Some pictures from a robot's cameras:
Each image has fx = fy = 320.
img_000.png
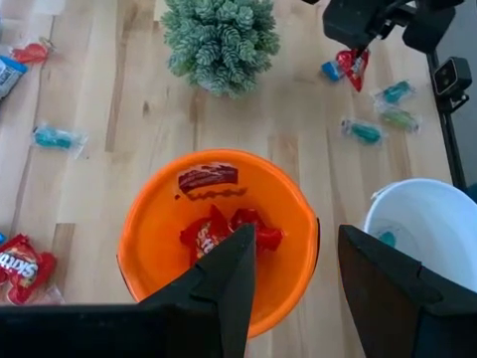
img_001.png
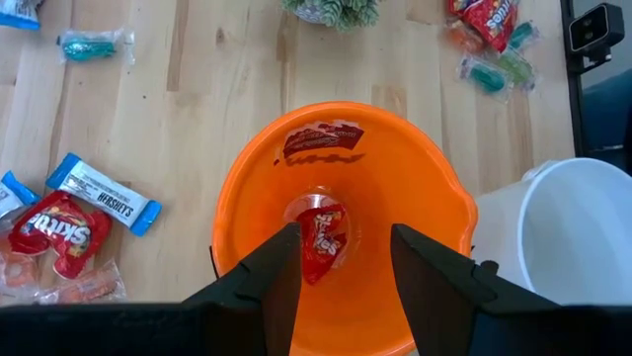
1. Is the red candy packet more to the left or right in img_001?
Left
